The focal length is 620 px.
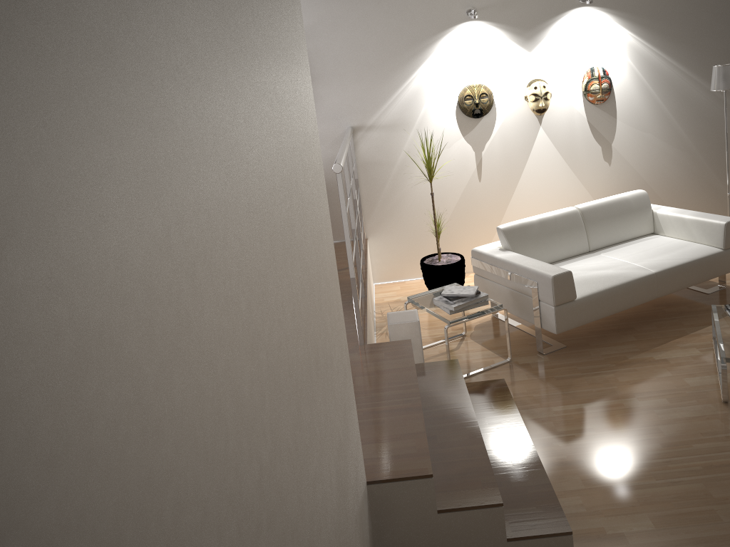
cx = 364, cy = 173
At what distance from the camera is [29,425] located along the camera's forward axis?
0.32m

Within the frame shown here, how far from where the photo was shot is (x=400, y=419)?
2724 mm

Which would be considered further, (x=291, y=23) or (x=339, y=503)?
(x=291, y=23)

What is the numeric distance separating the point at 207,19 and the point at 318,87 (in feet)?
15.8

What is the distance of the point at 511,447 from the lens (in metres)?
2.92

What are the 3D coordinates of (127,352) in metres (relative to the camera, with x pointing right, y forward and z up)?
(-0.17, 0.44, -0.13)

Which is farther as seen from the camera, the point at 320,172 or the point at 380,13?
the point at 380,13

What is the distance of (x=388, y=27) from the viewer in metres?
5.49

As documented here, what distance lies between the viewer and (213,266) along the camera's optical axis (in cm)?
68

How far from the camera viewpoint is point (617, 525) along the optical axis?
2.57 meters

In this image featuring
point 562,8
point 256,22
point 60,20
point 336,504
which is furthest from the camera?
point 562,8

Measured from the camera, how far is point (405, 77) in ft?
18.2

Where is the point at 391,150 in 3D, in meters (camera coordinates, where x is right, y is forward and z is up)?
(0.24, 5.66, 0.21)

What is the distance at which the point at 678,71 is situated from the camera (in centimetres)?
554

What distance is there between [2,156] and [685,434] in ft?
11.6

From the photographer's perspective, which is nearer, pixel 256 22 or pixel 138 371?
pixel 138 371

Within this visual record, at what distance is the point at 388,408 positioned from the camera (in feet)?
9.28

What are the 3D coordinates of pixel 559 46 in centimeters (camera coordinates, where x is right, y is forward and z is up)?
(171, 551, 112)

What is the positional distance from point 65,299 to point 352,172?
14.9 ft

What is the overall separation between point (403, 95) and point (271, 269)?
15.4 ft

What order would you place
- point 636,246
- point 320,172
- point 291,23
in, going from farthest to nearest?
1. point 636,246
2. point 320,172
3. point 291,23

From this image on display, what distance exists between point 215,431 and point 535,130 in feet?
17.5

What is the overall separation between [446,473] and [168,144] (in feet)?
7.87
